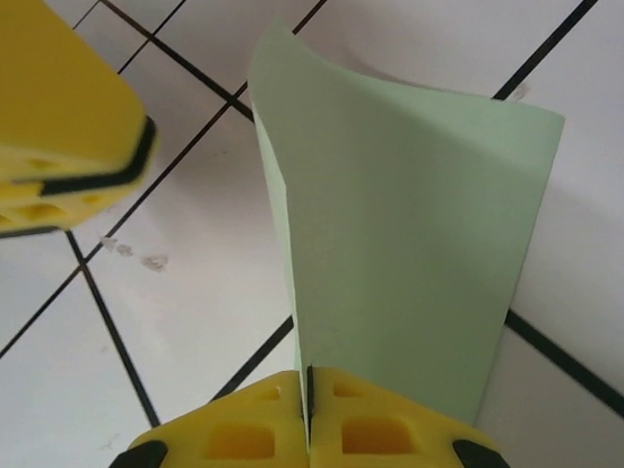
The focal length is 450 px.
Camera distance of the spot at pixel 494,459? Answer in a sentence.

The spot at pixel 494,459 has a depth from the camera of 60 mm.

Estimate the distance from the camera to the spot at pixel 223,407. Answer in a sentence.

Looking through the camera, the spot at pixel 223,407 is about 74 mm away.

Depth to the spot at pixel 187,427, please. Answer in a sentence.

The camera depth at the spot at pixel 187,427 is 68 mm.

